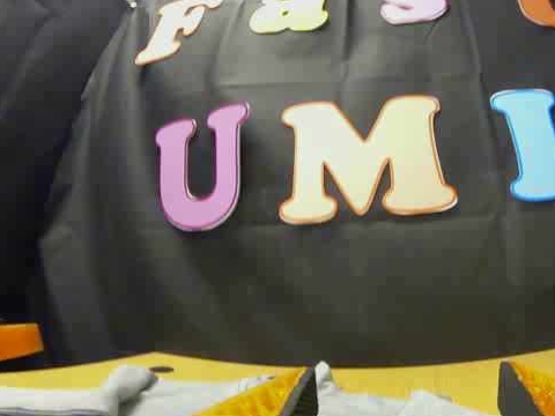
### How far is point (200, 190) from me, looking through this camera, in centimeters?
89.6

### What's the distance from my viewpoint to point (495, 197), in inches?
26.8

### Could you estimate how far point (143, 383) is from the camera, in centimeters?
53.7

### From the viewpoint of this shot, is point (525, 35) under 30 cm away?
No

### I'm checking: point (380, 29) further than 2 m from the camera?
No

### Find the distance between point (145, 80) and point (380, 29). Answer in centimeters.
72.8

